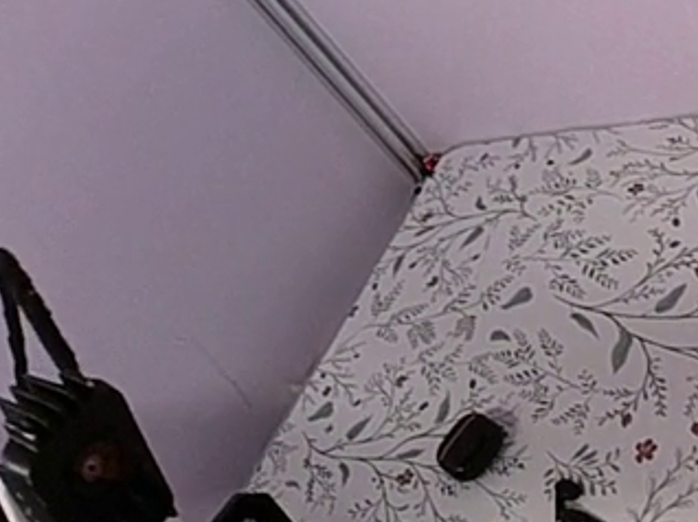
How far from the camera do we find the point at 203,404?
775 mm

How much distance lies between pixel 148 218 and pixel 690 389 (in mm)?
526

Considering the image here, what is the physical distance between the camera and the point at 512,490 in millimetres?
522

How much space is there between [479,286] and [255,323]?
0.260 metres

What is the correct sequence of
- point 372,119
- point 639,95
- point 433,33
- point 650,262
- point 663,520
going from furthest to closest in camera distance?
point 372,119
point 433,33
point 639,95
point 650,262
point 663,520

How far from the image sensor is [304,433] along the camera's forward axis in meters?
0.730

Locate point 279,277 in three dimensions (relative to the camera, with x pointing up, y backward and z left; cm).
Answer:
(-1.9, -83.6, 7.7)

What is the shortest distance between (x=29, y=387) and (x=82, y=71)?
0.585m

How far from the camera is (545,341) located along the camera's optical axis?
59.5 cm

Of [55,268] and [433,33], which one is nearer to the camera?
[55,268]

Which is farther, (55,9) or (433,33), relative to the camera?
(433,33)

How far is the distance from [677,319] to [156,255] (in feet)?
1.621

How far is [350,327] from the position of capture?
0.792m

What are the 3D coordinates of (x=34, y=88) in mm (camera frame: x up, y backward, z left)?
(158, -661, 303)

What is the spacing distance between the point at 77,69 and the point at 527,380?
506 millimetres

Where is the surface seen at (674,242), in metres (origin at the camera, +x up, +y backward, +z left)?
(0.012, -0.558, -0.259)

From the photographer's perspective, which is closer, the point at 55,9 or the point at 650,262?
the point at 650,262

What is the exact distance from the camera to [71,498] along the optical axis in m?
0.171

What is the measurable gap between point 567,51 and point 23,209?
53.1cm

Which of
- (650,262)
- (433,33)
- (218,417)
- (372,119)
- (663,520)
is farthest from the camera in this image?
(372,119)

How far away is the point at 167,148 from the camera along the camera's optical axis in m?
0.750

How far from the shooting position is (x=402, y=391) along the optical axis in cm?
67.3

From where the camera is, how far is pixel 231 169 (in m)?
0.796
